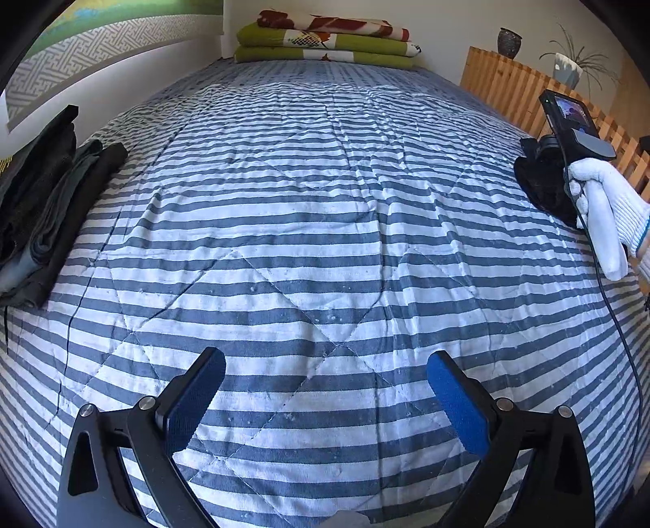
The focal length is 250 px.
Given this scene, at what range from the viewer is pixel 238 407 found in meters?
0.13

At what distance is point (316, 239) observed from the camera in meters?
0.21

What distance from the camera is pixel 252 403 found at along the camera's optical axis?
0.442ft

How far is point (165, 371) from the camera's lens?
0.14 metres

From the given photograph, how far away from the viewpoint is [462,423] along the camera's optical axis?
71 millimetres

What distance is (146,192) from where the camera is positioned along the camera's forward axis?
233 millimetres

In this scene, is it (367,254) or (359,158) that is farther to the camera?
(359,158)

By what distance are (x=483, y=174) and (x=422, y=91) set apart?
0.47 metres

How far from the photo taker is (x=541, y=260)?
0.710ft

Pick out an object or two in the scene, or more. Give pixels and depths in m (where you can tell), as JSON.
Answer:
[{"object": "blue-and-white striped quilt", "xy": [309, 203], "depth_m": 0.230}, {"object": "black cloth", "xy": [536, 179]}]

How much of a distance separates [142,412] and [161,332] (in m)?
0.11

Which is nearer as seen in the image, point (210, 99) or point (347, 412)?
point (347, 412)

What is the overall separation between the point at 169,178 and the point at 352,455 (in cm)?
33.3

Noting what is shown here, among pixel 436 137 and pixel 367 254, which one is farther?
pixel 436 137

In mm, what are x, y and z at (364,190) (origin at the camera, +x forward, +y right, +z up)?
(244, 39, 88)

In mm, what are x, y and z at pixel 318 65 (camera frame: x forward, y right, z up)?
(675, -27, 774)

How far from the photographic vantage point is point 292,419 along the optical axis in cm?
13.1

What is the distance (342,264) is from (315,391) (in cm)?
9.8
